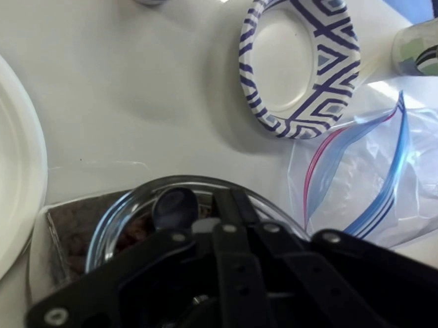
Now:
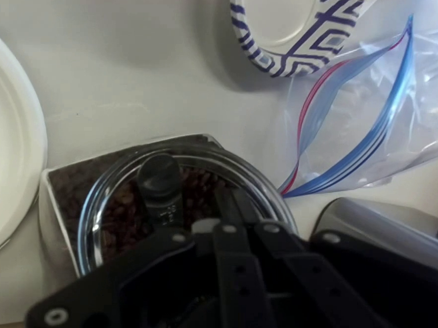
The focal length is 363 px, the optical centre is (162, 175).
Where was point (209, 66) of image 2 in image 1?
[216, 124]
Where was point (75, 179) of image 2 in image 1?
[79, 215]
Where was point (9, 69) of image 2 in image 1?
[17, 104]
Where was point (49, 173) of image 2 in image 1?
[50, 209]
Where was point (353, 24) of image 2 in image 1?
[350, 95]
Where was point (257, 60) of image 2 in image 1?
[264, 118]
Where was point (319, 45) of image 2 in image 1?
[319, 112]
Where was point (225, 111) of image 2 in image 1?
[230, 170]
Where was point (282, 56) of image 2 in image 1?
[285, 119]
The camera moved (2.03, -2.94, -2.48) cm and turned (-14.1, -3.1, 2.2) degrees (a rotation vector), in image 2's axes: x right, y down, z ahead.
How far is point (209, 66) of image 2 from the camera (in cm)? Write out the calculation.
Match in image 1: (216, 124)
Lens distortion: small
With the camera's turn undone = (216, 124) rotated by (14.1, 3.1, -2.2) degrees = (237, 24)
Disparity in y = 24 − 66 = -42 px
Pixels from centre = 24 − 175 = -151 px
Depth = (focal length × move down − pixels from centre × move ahead) / disparity = (363 × (-2.94) − (-151) × (-2.48)) / (-42) = (-1067.22 − 374.48) / (-42) = -1441.7 / (-42) = 34.3 cm
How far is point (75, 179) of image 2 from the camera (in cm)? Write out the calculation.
Match in image 1: (79, 215)
Lens distortion: small
With the camera's turn undone = (79, 215) rotated by (14.1, 3.1, -2.2) degrees = (99, 128)
Disparity in y = 128 − 179 = -51 px
Pixels from centre = 128 − 175 = -47 px
Depth = (focal length × move down − pixels from centre × move ahead) / disparity = (363 × (-2.94) − (-47) × (-2.48)) / (-51) = (-1067.22 − 116.56) / (-51) = -1183.78 / (-51) = 23.2 cm
